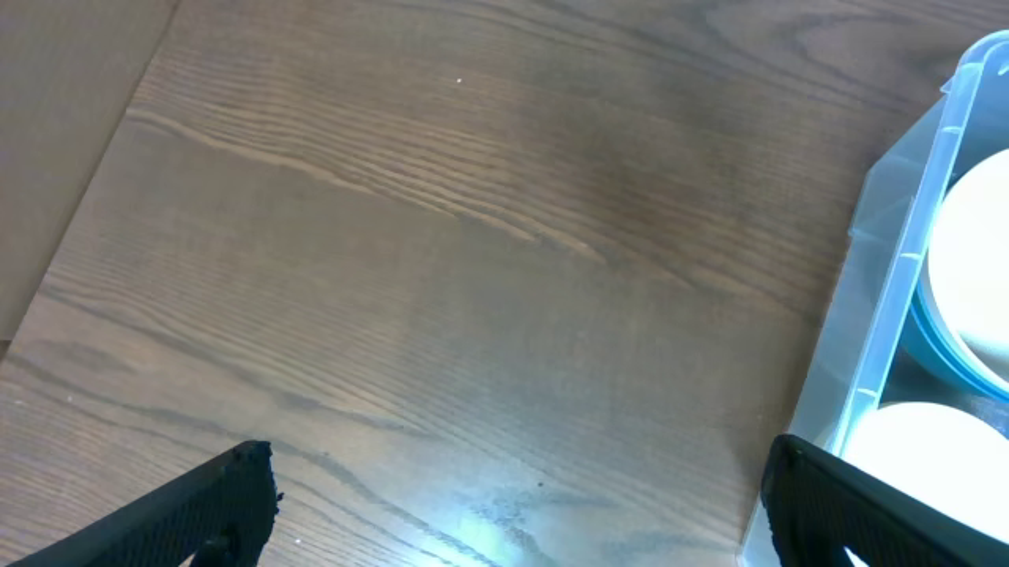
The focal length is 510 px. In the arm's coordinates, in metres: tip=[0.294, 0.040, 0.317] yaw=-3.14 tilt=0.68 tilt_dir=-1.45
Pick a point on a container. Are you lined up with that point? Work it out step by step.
Container: at (957, 134)
Spot straight below the gripper: (544, 414)
Gap right in the picture ≈ 0.226 m
Gap up in the picture ≈ 0.153 m
Picture right, in the arm's axes = (cos(yaw), sin(yaw)) = (cos(-3.14), sin(-3.14)) = (-1.000, -0.002)
Picture up, in the arm's axes = (-sin(yaw), cos(yaw)) = (0.002, -1.000)
Move = gap right * picture right + gap up * picture up = 0.226 * (-1.000, -0.002) + 0.153 * (0.002, -1.000) = (-0.226, -0.153) m
Target = tip + move = (0.294, 0.040) + (-0.226, -0.153) = (0.068, -0.113) m
Distance to move = sqrt((-0.226)^2 + (-0.153)^2) = 0.273 m
Lined up (within 0.02 m)? 0.273 >= 0.02, so no
